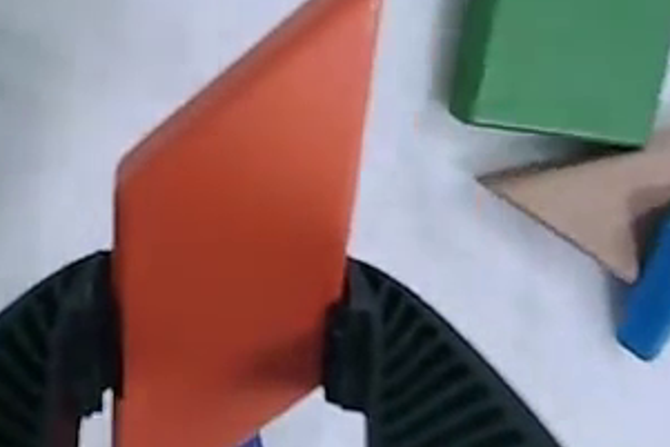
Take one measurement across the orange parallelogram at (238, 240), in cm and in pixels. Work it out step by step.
Real span ≈ 2.8 cm
Edges: (115, 222), (346, 257)
Span in the image = √((346 − 115)² + (257 − 222)²) = 234 px
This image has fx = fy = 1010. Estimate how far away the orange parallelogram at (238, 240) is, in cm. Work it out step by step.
Distance from the camera = focal length × real span / span in the image = 1010 × 2.8 / 234 = 12.1 cm
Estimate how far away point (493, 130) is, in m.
0.210
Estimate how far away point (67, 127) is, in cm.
20.0
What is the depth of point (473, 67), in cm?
20.0
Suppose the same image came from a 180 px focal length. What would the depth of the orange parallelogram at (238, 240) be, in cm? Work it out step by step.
Distance from the camera = focal length × real span / span in the image = 180 × 2.8 / 234 = 2.2 cm
